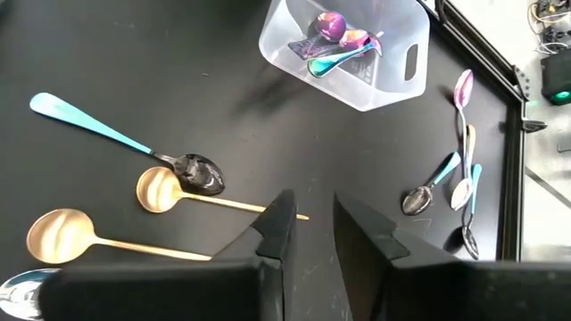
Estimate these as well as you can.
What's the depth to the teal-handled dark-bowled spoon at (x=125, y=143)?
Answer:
0.250m
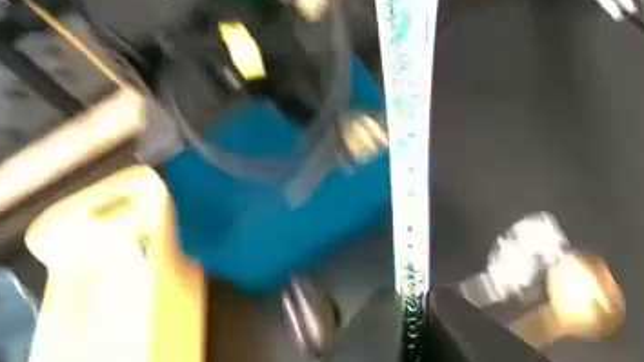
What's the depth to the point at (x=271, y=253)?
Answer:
0.447m
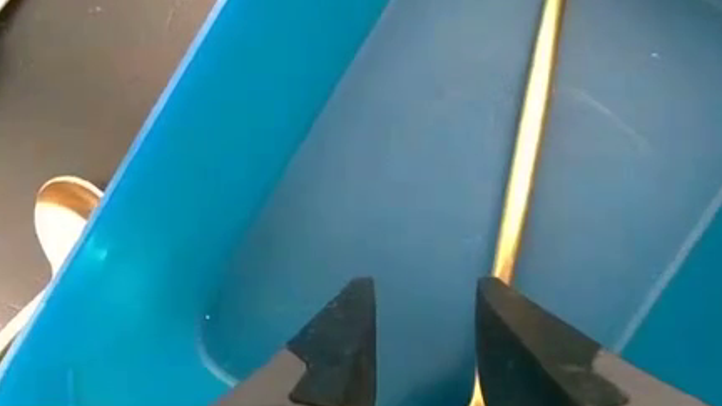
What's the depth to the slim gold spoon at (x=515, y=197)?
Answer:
0.149m
